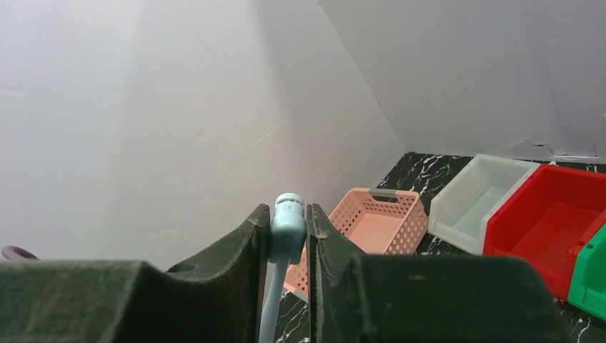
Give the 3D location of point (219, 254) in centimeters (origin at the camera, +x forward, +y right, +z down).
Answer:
(8.4, -2.3, 2.2)

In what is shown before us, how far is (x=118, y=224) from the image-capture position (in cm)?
59.3

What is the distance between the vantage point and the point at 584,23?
17.29 inches

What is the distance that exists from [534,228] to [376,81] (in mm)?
491

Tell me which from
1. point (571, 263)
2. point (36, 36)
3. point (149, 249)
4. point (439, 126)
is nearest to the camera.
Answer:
point (571, 263)

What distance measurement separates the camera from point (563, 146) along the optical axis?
57.5cm

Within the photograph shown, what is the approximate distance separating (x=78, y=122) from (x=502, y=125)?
0.82 metres

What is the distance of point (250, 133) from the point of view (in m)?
0.70

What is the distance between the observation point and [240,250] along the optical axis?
87 mm

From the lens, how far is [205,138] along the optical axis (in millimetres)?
655

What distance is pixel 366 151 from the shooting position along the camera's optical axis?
0.86 metres

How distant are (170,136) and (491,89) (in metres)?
0.64

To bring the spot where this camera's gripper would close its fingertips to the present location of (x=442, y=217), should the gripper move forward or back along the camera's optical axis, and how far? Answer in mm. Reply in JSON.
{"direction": "forward", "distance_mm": 449}

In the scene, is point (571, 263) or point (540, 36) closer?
point (571, 263)

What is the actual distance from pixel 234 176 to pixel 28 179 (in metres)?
0.36

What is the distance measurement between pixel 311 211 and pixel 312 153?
0.65 meters

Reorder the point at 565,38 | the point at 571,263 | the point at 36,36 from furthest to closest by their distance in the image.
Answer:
the point at 36,36 > the point at 565,38 > the point at 571,263

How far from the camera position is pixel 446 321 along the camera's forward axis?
0.03 metres

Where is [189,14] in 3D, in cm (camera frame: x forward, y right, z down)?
(61.6, -22.8, -32.1)

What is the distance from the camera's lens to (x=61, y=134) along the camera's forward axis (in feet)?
1.76

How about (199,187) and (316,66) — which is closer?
(199,187)

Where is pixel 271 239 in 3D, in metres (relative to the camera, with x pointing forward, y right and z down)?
(0.129, -0.013, 0.027)

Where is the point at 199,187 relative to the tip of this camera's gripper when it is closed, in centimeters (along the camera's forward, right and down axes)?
(50.9, -21.4, 1.0)

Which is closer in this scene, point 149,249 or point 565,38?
point 565,38

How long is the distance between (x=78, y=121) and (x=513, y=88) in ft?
2.61

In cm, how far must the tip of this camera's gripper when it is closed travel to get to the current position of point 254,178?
57.5

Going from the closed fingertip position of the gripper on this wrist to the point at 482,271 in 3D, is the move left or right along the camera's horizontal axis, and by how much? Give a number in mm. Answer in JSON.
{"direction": "right", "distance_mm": 27}
